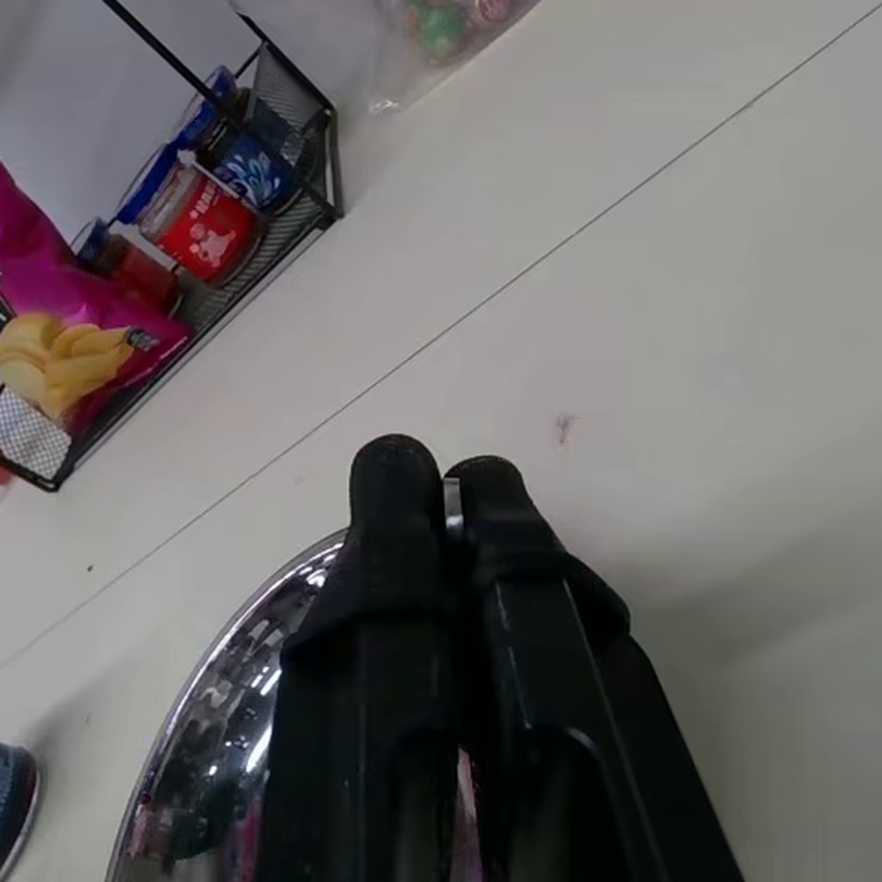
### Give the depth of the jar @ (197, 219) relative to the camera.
roughly 45.0 centimeters

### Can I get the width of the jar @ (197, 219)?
roughly 6.2 centimeters

